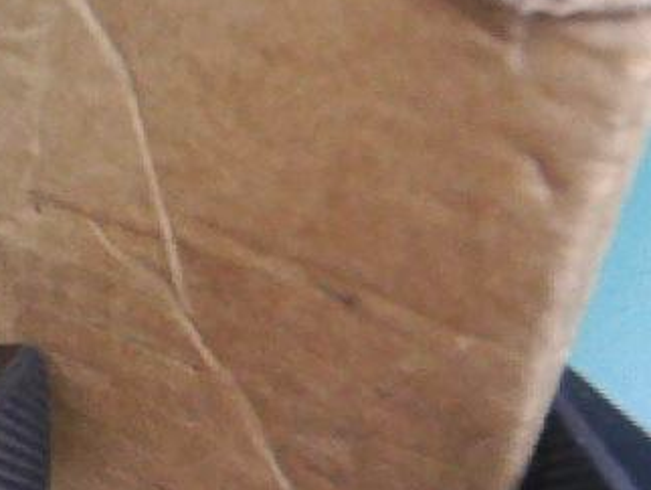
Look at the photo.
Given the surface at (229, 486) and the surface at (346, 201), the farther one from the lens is the surface at (229, 486).
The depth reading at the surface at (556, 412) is 10.6 centimetres.
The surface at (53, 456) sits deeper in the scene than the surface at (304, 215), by 2.6 centimetres.
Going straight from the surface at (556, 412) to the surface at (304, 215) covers 3.4 centimetres.
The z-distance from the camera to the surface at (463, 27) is 8.1 centimetres.
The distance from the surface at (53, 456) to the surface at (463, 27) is 7.5 centimetres.
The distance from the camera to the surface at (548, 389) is 10.1 centimetres.
